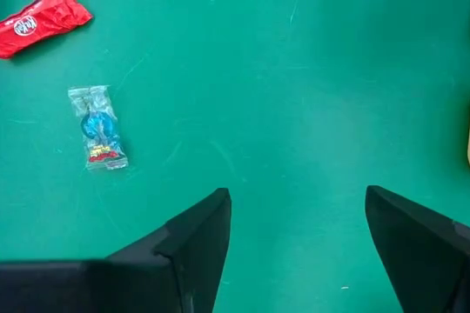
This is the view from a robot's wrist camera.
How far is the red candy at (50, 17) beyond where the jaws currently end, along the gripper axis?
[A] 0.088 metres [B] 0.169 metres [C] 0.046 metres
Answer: [B] 0.169 metres
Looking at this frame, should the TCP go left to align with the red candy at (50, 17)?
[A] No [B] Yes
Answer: [B] Yes
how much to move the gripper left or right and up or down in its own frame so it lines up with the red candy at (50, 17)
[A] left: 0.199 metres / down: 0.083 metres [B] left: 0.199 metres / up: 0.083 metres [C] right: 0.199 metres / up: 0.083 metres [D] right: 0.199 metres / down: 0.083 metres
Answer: [B] left: 0.199 metres / up: 0.083 metres
